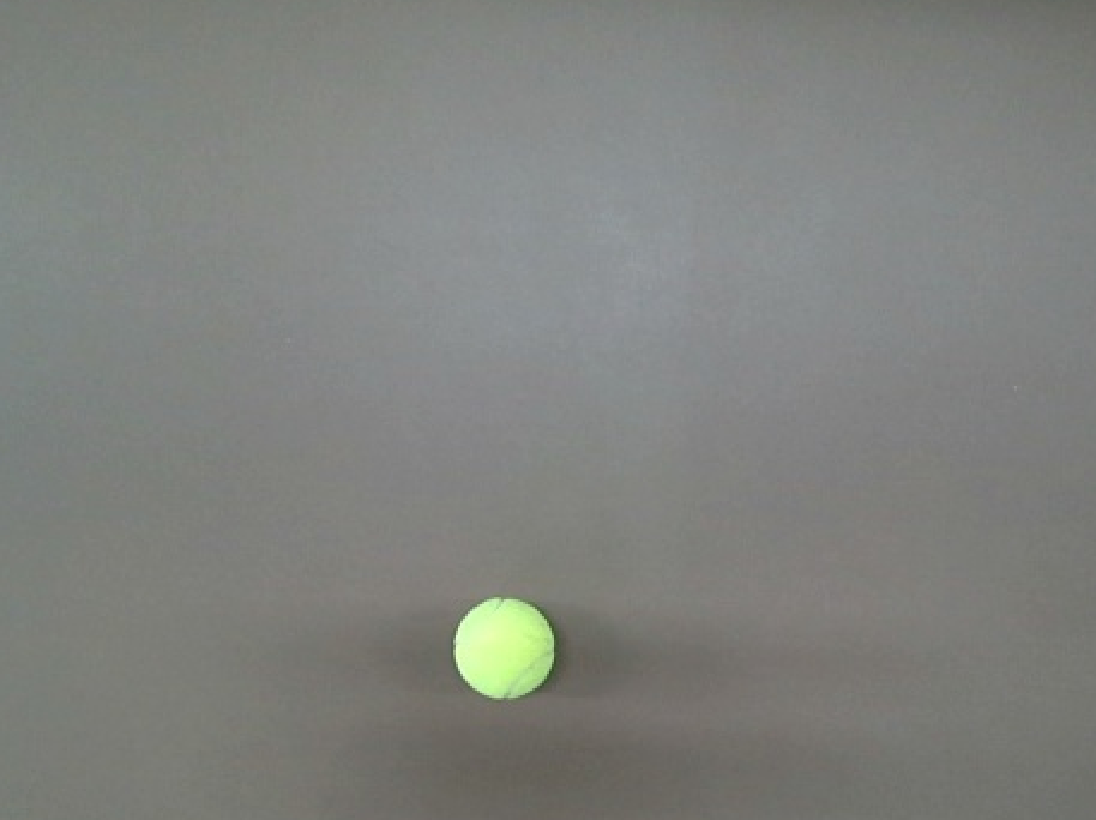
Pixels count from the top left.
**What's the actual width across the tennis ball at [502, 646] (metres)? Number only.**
0.064

